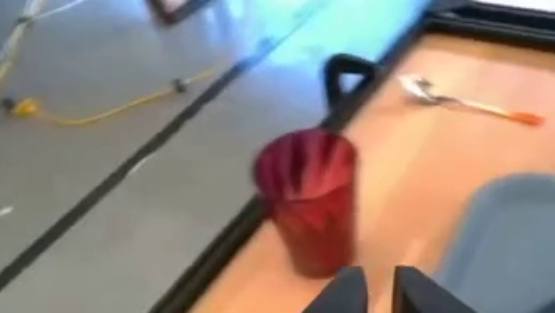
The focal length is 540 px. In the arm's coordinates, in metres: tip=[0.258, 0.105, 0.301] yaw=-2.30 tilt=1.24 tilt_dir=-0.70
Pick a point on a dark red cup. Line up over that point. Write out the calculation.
Dark red cup: at (308, 161)
Spot straight below the gripper: below the picture
Offset right in the picture: about -0.043 m
Offset up in the picture: about 0.325 m
Picture right, in the arm's axes = (cos(yaw), sin(yaw)) = (cos(-2.30), sin(-2.30)) = (-0.666, -0.746)
Picture up, in the arm's axes = (-sin(yaw), cos(yaw)) = (0.746, -0.666)
Move = offset right * picture right + offset up * picture up = -0.043 * (-0.666, -0.746) + 0.325 * (0.746, -0.666) = (0.271, -0.184) m
Target = tip + move = (0.258, 0.105) + (0.271, -0.184) = (0.529, -0.079) m
Length of the move = sqrt(0.271^2 + (-0.184)^2) = 0.328 m
Lined up before moving (within 0.02 m)? 0.328 >= 0.02, so no
